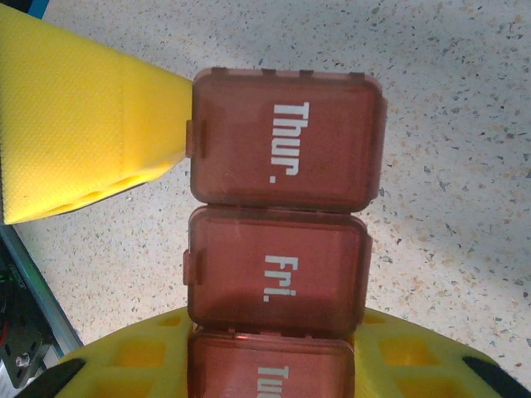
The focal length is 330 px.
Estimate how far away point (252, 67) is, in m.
0.250
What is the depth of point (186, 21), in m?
0.296
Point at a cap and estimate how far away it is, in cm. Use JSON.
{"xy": [284, 271], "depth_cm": 6.9}
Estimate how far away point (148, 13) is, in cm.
32.6
